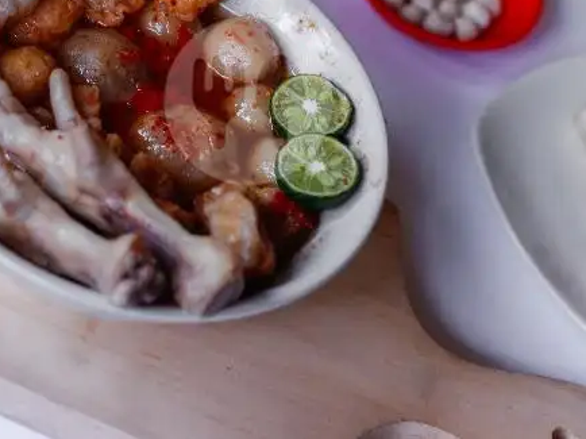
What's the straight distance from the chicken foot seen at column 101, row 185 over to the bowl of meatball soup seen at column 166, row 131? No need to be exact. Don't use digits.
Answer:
two inches
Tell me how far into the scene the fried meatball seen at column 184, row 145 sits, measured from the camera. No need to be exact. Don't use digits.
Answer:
twenty-two inches
